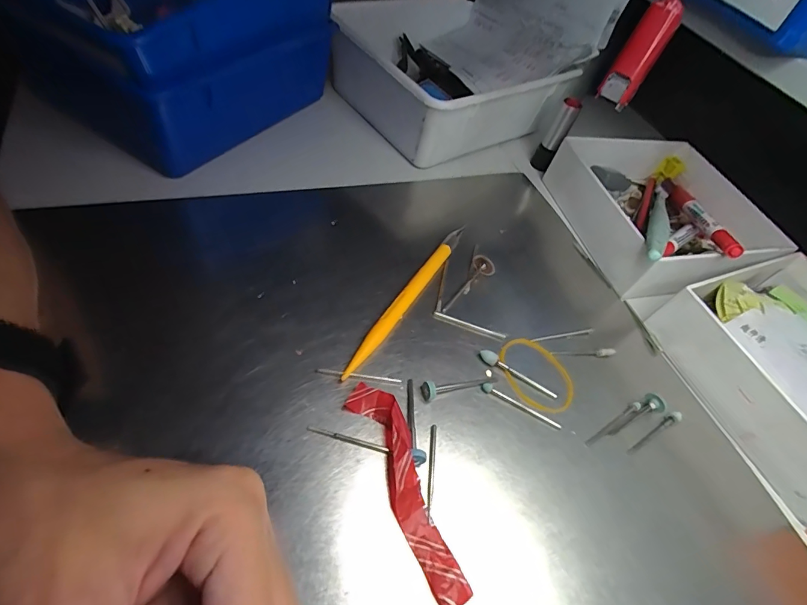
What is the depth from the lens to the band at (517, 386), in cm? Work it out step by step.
Edges: (506, 342), (565, 410)
Real span across the view ≈ 5.1 cm
Span in the image = sqrt((565 - 506)^2 + (410 - 342)^2) = 90 px
Focal length ≈ 420 px
Distance = focal length * real span / span in the image = 420 * 5.1 / 90 = 23.8 cm
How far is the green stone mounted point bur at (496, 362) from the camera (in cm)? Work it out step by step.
Edges: (478, 353), (557, 395)
Real span across the view ≈ 4.9 cm
Span in the image = sqrt((557 - 478)^2 + (395 - 353)^2) = 89 px
Distance = focal length * real span / span in the image = 420 * 4.9 / 89 = 23.1 cm
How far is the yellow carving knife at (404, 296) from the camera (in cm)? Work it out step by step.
Edges: (462, 226), (340, 381)
Real span across the view ≈ 11.6 cm
Span in the image = sqrt((462 - 340)^2 + (381 - 226)^2) = 197 px
Distance = focal length * real span / span in the image = 420 * 11.6 / 197 = 24.7 cm
